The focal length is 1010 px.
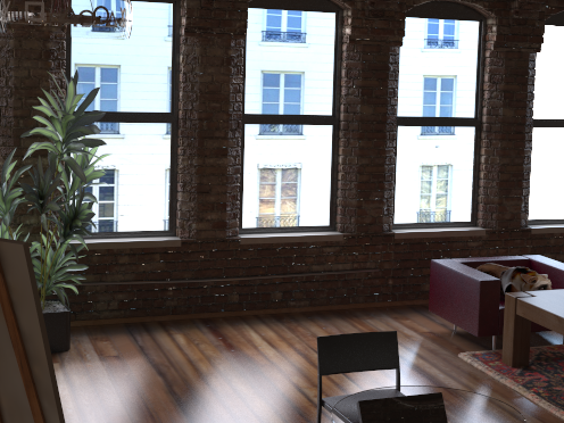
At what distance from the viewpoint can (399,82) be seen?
30.3 feet

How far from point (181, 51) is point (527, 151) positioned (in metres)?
3.48

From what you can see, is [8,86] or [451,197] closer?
[8,86]

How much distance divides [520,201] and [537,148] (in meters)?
0.60

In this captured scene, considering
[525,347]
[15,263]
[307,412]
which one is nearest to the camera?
[15,263]

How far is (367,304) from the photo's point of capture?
30.3ft

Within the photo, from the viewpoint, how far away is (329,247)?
905 centimetres

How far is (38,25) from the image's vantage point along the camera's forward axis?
564 cm

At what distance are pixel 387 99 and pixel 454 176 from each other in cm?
111

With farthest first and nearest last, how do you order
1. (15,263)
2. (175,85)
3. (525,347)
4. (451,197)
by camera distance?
(451,197)
(175,85)
(525,347)
(15,263)

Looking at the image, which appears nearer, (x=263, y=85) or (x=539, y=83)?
(x=263, y=85)

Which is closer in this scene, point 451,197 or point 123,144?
point 123,144

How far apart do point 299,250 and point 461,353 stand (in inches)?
73.8

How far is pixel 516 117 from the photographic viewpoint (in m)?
9.46

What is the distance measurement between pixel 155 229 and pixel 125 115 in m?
1.00

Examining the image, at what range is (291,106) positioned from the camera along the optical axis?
8959 millimetres

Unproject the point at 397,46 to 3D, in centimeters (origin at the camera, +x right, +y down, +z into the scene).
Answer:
(104, -149, 898)

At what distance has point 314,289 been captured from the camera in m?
9.09

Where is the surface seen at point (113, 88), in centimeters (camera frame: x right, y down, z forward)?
(-139, -103, 846)

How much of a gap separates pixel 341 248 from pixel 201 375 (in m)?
2.34

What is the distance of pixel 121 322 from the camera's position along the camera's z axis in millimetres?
8553

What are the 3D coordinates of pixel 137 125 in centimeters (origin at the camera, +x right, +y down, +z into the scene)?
(-121, -72, 854)

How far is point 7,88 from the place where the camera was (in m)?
8.06
